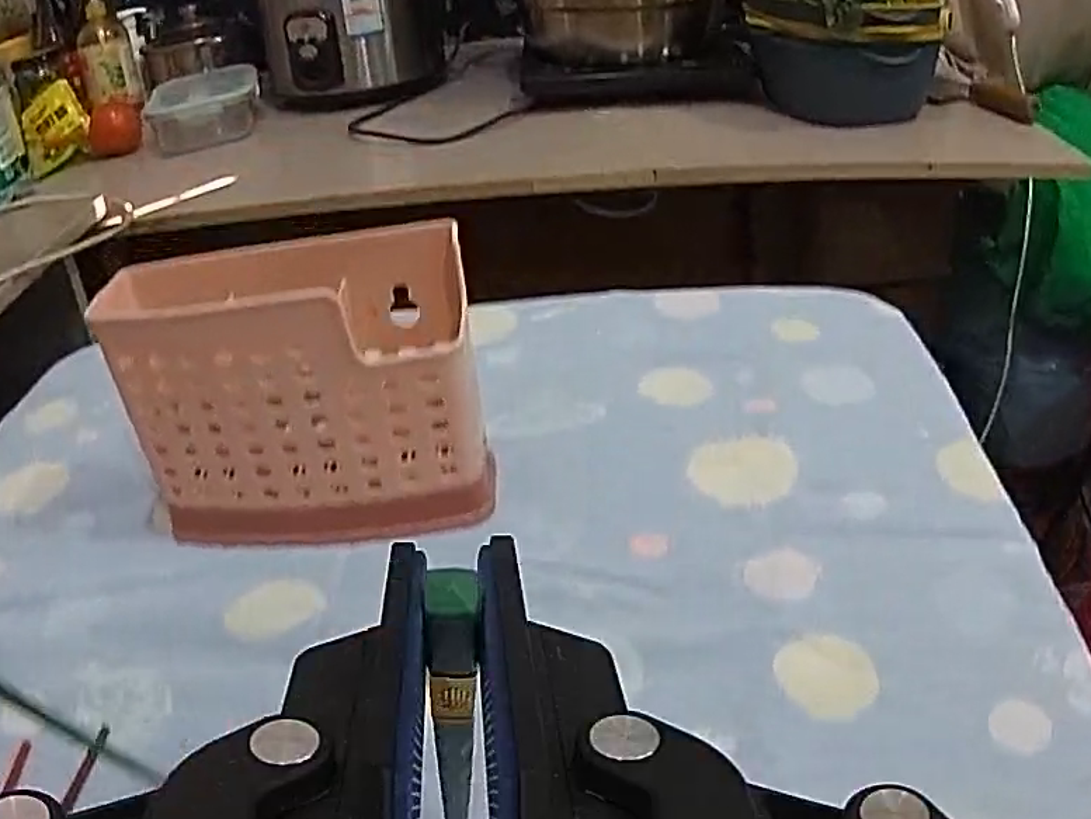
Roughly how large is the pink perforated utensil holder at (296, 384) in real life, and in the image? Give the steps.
Physical size ≈ 16.2 cm
Edge pixels: (268, 243), (314, 544)
Apparent size = sqrt((314 - 268)^2 + (544 - 243)^2) = 304 px
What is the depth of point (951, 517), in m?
0.390
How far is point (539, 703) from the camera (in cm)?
8.3
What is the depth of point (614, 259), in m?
0.952
